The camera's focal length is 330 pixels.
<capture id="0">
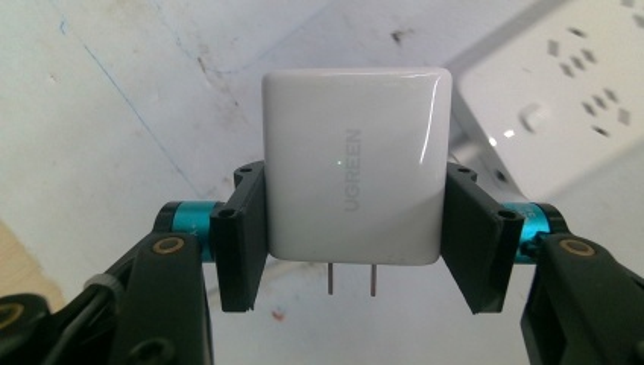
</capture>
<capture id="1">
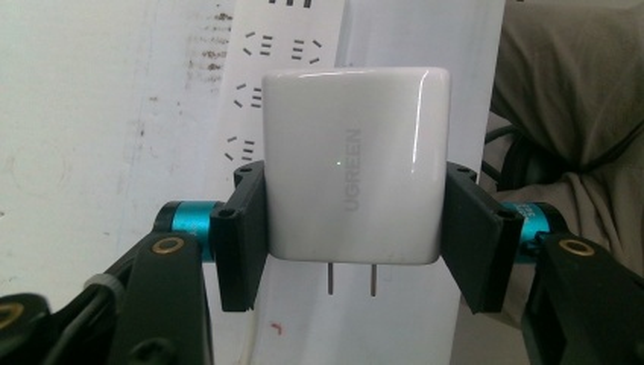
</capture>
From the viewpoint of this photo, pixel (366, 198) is 8.8 cm away.
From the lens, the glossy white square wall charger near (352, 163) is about 8.7 cm away.
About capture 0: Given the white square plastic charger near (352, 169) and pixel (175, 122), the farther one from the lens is pixel (175, 122).
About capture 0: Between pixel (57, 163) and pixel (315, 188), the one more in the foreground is pixel (315, 188).
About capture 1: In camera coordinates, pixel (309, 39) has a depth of 25.5 cm.
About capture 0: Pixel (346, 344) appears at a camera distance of 24.2 cm.
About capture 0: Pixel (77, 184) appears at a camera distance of 23.2 cm.
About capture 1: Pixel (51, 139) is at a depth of 29.5 cm.
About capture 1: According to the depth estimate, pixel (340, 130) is 8.6 cm from the camera.
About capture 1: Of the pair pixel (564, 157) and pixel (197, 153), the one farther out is pixel (564, 157).
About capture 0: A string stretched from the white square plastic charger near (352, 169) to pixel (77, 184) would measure 23.1 cm.
